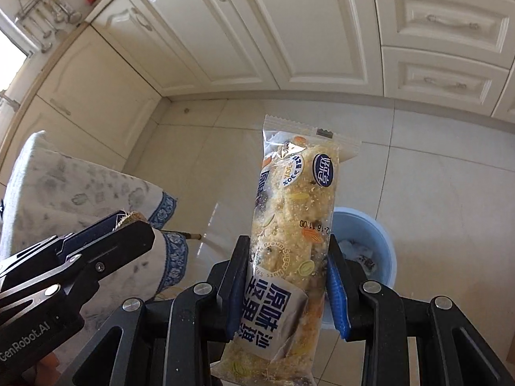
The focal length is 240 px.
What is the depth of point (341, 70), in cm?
68.8
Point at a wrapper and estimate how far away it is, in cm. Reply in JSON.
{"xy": [269, 357], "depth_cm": 7.1}
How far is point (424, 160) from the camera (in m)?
0.664
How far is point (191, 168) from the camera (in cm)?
96.9
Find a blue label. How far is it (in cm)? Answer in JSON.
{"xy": [321, 166], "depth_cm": 10.0}
